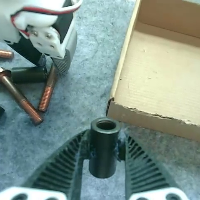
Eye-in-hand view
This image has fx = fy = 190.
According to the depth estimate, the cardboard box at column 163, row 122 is 17 cm from the camera.
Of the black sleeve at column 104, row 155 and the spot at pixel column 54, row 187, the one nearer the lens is the spot at pixel column 54, row 187.
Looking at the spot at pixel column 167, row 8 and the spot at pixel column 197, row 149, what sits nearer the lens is the spot at pixel column 197, row 149.
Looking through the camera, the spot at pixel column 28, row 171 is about 18 cm away.
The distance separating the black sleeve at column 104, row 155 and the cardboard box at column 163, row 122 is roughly 8 cm.
